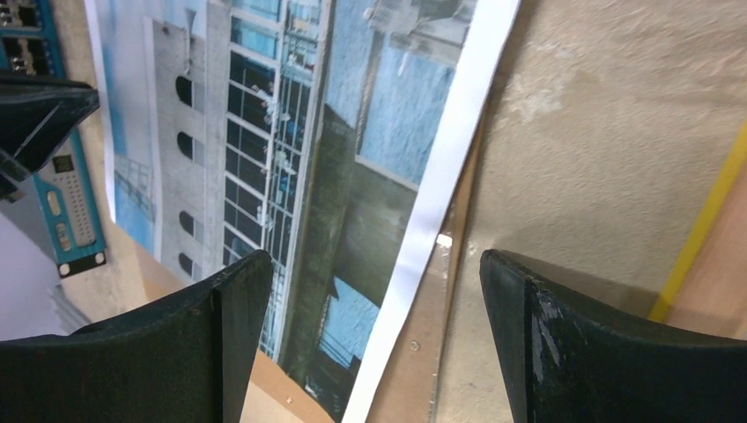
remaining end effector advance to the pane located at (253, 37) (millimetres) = 99
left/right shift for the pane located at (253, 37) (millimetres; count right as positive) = -59
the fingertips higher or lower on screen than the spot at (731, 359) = higher
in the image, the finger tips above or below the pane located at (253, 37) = below
